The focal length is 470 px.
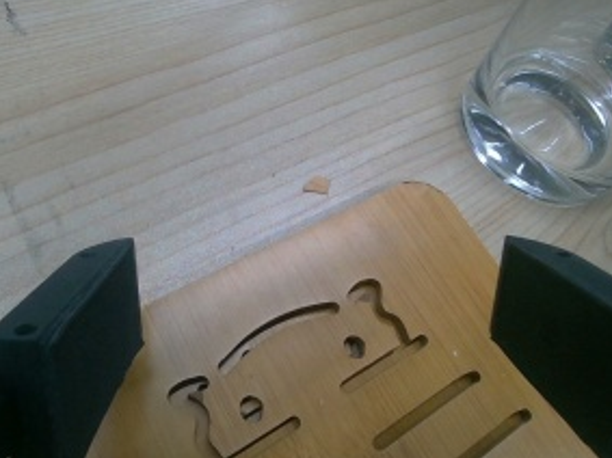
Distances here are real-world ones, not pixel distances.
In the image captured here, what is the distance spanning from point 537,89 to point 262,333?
0.141 metres

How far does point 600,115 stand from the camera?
18.3 centimetres

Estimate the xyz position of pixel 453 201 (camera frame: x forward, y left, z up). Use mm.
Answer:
(152, -46, 8)

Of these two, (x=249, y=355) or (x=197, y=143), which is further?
(x=197, y=143)

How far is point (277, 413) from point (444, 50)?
157mm

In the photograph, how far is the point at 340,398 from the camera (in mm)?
119

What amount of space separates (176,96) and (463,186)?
0.340ft

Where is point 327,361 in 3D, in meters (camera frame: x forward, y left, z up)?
(0.123, -0.005, -0.035)

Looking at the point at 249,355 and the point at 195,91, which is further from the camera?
the point at 195,91

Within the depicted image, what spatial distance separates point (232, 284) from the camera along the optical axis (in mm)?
126

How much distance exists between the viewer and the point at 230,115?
0.157 m

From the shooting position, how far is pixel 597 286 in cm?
7.7

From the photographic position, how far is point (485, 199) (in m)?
0.168

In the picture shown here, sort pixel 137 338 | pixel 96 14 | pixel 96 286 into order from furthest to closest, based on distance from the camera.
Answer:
pixel 96 14, pixel 137 338, pixel 96 286

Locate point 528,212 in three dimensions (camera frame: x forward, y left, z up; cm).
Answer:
(17.0, -7.7, 0.6)

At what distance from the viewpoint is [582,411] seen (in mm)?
78

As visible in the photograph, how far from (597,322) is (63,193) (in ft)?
0.428

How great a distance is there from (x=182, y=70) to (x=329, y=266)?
3.39 inches

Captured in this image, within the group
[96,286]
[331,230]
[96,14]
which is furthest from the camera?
[96,14]

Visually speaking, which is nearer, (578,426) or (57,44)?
(578,426)

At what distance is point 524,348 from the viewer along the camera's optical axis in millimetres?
92

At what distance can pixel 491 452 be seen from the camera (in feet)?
0.401

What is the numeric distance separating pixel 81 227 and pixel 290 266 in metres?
0.060
